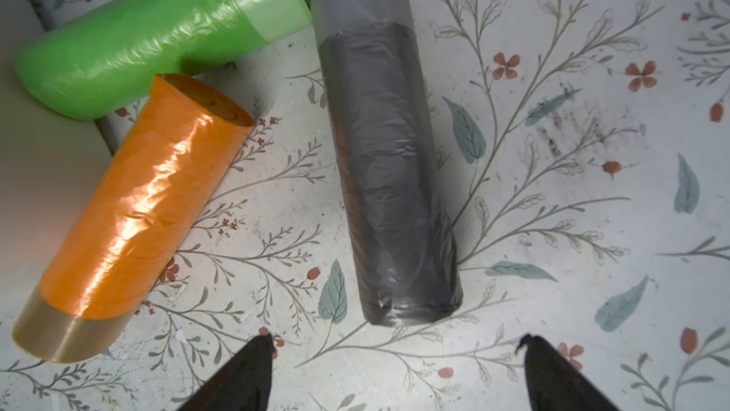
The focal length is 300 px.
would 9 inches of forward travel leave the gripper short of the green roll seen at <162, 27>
no
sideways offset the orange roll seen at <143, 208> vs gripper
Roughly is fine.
12 centimetres left
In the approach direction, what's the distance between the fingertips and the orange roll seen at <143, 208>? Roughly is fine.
6 centimetres
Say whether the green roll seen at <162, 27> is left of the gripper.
yes
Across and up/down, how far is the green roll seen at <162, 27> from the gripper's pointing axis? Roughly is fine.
11 centimetres left, 9 centimetres up
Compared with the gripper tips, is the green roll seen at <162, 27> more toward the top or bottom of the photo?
top
